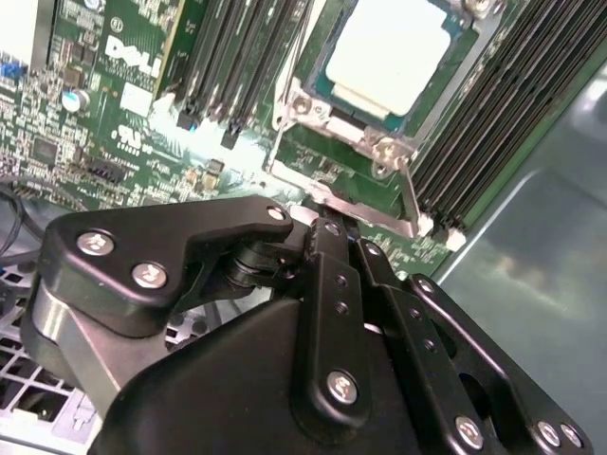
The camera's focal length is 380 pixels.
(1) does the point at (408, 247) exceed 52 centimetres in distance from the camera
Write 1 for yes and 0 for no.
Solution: 0
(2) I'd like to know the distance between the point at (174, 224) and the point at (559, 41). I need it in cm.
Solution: 18.3 centimetres
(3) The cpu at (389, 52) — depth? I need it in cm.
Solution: 16.1 centimetres
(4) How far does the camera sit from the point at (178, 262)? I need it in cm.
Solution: 7.6 centimetres
